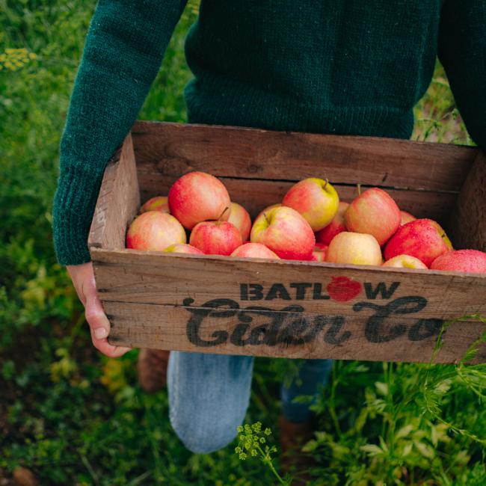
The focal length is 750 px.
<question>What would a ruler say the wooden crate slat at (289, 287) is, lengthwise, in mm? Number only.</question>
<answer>468</answer>
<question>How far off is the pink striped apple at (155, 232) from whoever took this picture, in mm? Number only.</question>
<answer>939</answer>
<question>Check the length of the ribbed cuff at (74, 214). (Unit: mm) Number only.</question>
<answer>116</answer>
